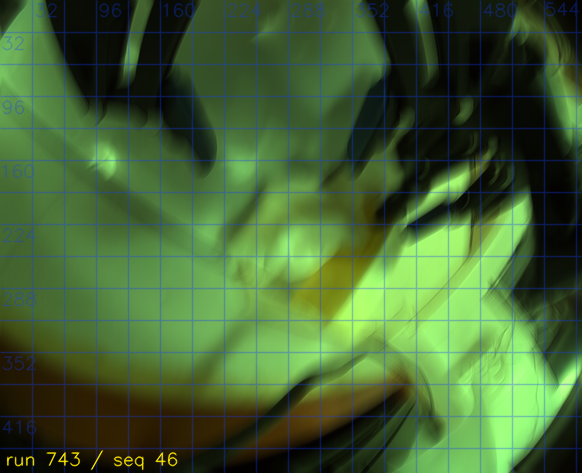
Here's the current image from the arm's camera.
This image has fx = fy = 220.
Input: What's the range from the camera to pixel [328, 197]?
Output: ~17.0 centimeters.
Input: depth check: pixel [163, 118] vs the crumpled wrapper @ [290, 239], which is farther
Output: The crumpled wrapper @ [290, 239].
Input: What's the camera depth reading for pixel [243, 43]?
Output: ~10.7 centimeters.
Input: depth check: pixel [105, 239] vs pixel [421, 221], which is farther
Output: Pixel [421, 221].
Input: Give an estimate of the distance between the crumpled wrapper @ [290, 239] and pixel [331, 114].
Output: ~10.3 centimeters.
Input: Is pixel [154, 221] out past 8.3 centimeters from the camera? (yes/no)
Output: Yes.
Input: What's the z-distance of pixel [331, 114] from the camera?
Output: ~15.8 centimeters.
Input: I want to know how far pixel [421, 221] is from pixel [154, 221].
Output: ~22.1 centimeters.
